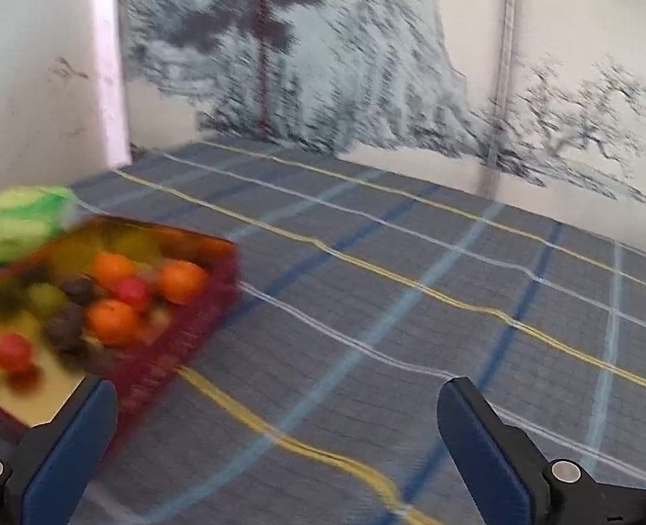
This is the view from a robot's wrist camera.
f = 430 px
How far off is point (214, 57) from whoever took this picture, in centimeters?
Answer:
89.8 centimeters
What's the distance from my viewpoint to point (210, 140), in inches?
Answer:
33.3 inches
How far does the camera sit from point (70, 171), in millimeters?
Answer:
1093 millimeters
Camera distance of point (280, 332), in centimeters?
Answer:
34.7 centimeters
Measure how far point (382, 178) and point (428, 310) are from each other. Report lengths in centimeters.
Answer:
34.9 centimeters
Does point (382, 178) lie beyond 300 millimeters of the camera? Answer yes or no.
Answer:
yes
